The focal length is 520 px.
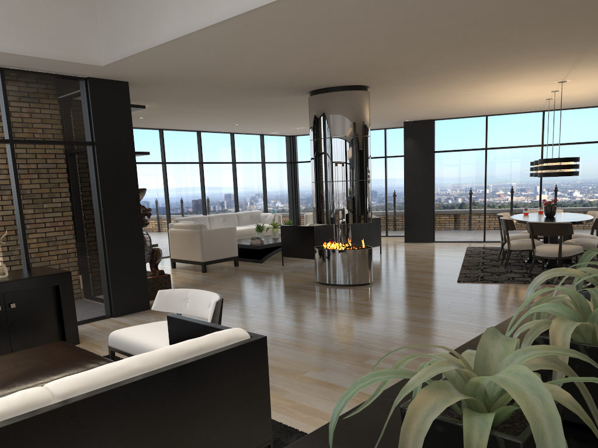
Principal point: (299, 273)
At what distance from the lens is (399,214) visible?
13.2 meters

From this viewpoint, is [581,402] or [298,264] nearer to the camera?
[581,402]

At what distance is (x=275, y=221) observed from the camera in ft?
40.7

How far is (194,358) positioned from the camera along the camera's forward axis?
2.28 meters

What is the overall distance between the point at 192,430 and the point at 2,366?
156cm

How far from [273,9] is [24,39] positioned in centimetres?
248

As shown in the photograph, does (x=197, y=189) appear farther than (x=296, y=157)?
No

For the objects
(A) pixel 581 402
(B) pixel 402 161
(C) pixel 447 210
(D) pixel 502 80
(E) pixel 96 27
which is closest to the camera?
(A) pixel 581 402

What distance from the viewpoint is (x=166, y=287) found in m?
7.17

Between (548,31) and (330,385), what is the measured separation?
3.70m

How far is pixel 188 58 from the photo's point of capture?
16.6 ft

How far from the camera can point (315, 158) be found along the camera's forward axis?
23.9 feet

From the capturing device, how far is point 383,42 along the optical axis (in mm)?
4785

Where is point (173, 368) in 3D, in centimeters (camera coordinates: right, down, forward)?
(-53, 40, 217)

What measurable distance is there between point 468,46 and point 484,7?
1.22 m

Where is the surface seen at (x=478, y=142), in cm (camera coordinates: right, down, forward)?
(389, -284, 1118)

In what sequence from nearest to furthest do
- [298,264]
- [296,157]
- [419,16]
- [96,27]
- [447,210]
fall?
1. [419,16]
2. [96,27]
3. [298,264]
4. [447,210]
5. [296,157]

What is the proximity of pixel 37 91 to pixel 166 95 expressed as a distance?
1.96 metres

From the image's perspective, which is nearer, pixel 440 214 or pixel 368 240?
pixel 368 240

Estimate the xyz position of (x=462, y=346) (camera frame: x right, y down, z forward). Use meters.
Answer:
(0.41, 0.19, 1.30)

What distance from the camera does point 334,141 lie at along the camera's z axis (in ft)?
23.1

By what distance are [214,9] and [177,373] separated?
305 cm

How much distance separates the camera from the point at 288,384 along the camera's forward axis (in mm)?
3887
